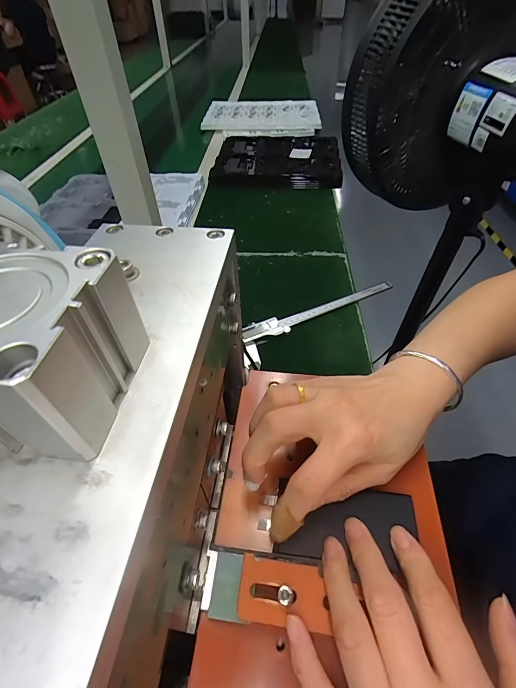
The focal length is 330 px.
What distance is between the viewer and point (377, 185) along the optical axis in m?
0.573

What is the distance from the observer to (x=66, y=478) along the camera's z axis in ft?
0.319

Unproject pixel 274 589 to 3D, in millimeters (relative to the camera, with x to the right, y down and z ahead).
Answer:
(9, 131, 179)

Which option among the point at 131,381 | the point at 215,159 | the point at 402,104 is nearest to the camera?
the point at 131,381

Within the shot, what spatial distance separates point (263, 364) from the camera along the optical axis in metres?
0.430

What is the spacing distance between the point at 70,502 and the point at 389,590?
0.491 feet

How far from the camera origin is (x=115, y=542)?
0.086 metres

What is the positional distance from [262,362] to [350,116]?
0.383m

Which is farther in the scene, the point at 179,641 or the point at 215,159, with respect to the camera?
the point at 215,159

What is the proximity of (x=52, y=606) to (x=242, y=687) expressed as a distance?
145 mm

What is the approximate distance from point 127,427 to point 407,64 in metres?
0.583

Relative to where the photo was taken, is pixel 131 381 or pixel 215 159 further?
pixel 215 159

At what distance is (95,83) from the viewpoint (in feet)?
1.103

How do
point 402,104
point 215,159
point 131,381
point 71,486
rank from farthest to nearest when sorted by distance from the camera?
point 215,159
point 402,104
point 131,381
point 71,486

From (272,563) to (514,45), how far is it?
0.913 metres

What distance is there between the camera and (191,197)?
0.697 m

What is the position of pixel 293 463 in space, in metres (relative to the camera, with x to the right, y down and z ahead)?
(0.024, 0.082, 0.229)

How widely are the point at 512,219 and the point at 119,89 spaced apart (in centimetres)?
191.4

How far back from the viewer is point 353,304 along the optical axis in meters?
0.510

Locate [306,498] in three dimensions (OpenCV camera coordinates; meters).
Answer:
(0.027, 0.085, 0.182)

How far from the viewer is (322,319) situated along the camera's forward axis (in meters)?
0.487

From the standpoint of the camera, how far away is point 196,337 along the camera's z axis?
134mm
